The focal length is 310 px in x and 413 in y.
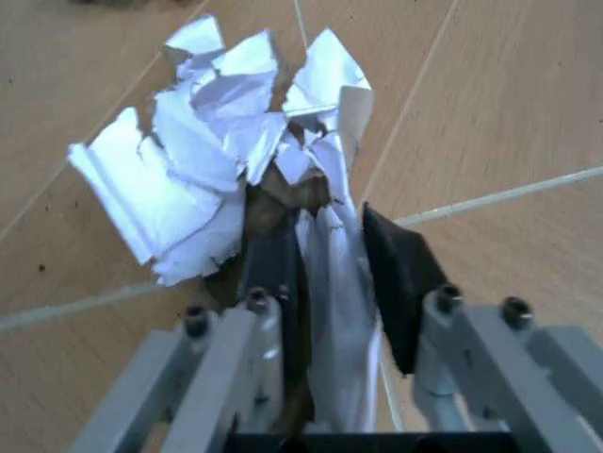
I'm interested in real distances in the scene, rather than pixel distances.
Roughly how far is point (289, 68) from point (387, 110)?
6.4 cm

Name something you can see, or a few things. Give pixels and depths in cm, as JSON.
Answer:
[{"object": "crumpled white paper", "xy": [226, 160], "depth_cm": 12.8}]

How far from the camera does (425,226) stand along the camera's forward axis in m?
0.162

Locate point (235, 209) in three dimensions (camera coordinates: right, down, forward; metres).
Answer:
(-0.029, -0.007, 0.137)

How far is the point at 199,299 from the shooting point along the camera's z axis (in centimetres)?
14.7

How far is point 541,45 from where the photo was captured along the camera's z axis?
209mm

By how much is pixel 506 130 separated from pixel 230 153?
16.7 centimetres

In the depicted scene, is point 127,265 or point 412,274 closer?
point 412,274

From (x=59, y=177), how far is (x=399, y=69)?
0.204 m

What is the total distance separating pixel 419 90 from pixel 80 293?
8.11 inches

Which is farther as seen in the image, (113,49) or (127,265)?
(113,49)

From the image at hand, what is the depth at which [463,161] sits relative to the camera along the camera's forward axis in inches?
6.93

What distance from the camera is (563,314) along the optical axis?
151 mm

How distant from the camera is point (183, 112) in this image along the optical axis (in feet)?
0.413

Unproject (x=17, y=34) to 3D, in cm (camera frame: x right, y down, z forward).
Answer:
(-17.7, -9.2, 19.0)

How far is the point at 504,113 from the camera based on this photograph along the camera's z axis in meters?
0.189

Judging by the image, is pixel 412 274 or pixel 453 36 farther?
pixel 453 36

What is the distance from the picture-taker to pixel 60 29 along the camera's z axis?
193 millimetres
